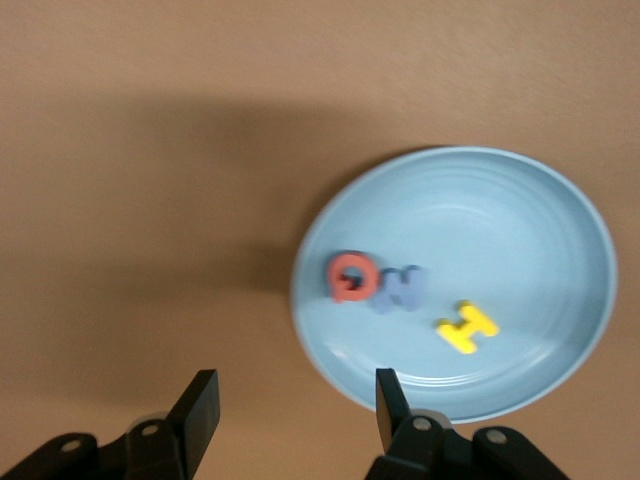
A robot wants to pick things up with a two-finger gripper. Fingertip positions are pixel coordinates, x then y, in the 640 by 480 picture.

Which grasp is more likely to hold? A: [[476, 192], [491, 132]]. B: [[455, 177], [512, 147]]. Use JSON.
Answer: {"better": "A", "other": "too_narrow"}

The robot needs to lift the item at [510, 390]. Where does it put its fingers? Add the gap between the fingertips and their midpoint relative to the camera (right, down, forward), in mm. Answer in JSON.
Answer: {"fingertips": [[469, 203], [492, 118]], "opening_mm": 50, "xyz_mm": [93, -46, 226]}

